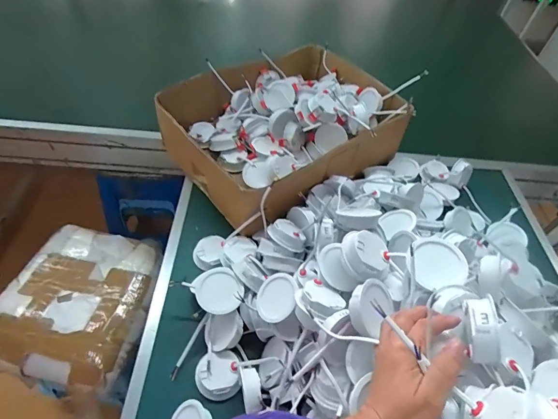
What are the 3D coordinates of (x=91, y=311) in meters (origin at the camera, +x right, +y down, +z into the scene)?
(-0.418, 0.228, 0.791)

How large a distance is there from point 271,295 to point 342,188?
0.769ft

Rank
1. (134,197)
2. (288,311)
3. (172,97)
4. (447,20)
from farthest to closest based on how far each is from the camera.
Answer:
1. (447,20)
2. (134,197)
3. (172,97)
4. (288,311)

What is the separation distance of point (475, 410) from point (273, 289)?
0.30m

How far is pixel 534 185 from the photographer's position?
1.01 m

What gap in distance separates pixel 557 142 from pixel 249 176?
1.07 metres

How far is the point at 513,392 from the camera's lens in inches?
10.84

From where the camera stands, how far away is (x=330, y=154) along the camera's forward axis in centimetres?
66.5

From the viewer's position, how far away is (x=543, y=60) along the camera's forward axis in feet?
6.87

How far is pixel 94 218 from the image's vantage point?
67.56 inches

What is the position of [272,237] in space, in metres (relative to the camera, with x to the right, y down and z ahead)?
(-0.011, 0.050, 0.620)

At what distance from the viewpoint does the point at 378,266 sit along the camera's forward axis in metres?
0.48

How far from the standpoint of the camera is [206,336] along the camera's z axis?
0.56m

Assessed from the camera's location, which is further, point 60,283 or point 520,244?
point 60,283

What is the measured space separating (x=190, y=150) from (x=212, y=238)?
0.20 metres

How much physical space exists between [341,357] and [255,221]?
286mm

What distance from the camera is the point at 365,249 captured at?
1.566 feet

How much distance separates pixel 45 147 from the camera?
35.22 inches

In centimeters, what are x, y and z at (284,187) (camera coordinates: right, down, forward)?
(0.9, -3.9, 63.9)

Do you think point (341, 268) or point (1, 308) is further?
point (1, 308)

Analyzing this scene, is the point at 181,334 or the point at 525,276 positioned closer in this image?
the point at 525,276

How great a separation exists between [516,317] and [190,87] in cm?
73.0

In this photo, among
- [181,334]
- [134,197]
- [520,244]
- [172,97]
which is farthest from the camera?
[134,197]
